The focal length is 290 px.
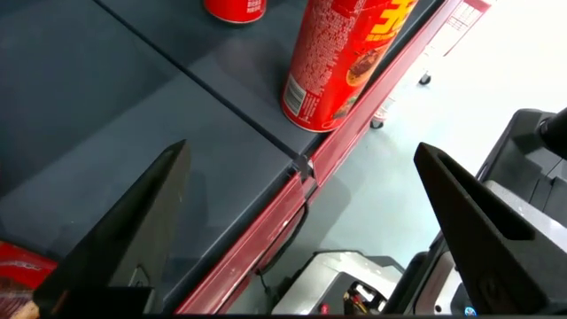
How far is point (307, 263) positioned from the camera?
3.136 ft

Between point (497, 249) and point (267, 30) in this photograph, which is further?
point (267, 30)

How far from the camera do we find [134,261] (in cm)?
7.7

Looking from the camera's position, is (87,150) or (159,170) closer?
(159,170)

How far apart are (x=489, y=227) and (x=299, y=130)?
19.8 cm

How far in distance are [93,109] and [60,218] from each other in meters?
0.09

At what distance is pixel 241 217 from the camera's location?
0.23 m

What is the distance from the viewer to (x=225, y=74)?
28.4 centimetres

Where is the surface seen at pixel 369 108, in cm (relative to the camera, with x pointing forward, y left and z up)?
(32.3, -9.7, 6.4)

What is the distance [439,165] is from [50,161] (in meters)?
0.26

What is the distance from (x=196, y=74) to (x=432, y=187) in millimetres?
236

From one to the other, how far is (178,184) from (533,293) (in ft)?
0.36

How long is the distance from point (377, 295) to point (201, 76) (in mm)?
945

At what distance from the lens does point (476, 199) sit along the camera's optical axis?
9.9cm

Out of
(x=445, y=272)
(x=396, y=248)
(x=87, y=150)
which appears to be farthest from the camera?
(x=396, y=248)

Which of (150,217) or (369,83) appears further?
(369,83)

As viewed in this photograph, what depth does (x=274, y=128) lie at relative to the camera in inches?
10.51

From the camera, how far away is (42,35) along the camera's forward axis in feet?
0.87

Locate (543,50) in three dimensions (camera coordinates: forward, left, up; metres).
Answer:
(2.000, -1.805, 0.798)

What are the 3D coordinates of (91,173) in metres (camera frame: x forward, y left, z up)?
(0.220, 0.146, -0.006)

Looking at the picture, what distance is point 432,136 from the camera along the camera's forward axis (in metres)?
1.50

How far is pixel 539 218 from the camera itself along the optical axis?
394 mm

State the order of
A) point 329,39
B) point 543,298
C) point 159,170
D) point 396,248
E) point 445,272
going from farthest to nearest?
point 396,248 > point 445,272 > point 329,39 > point 159,170 > point 543,298
